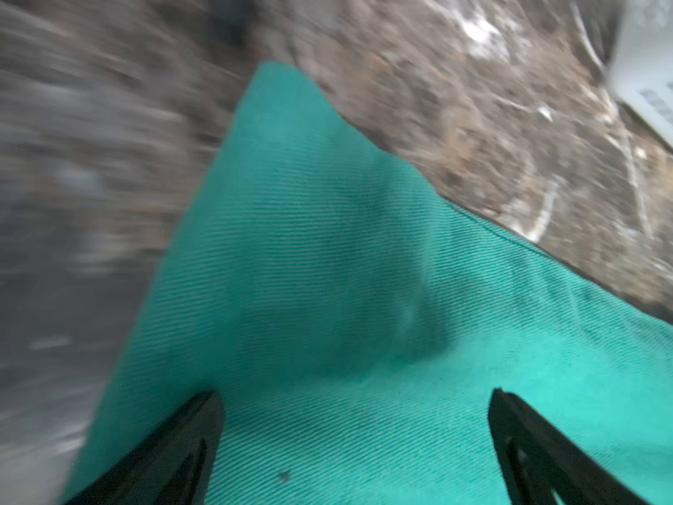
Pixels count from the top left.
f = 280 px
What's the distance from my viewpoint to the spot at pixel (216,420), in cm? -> The camera is 10 centimetres from the spot at pixel (216,420).
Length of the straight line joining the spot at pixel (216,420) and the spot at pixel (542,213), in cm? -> That's roughly 20 centimetres.
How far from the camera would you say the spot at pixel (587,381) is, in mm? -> The camera is 151 millimetres from the spot at pixel (587,381).
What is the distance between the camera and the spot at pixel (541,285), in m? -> Roughly 0.15 metres from the viewpoint.
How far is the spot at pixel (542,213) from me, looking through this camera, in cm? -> Roughly 17 centimetres from the viewpoint.
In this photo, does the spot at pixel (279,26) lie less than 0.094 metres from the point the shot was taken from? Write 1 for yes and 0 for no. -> 0
